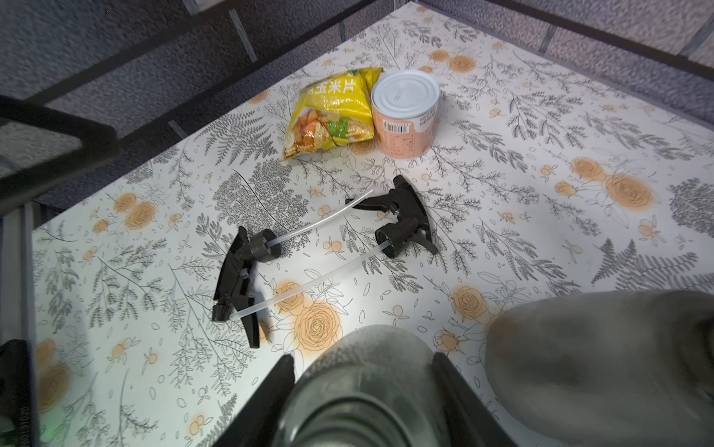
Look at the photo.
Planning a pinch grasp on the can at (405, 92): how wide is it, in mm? 68 mm
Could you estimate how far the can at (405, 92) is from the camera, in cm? 27.6 cm
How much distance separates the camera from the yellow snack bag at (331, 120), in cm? 29.6 cm
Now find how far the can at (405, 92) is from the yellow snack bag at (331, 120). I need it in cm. 8.9 cm
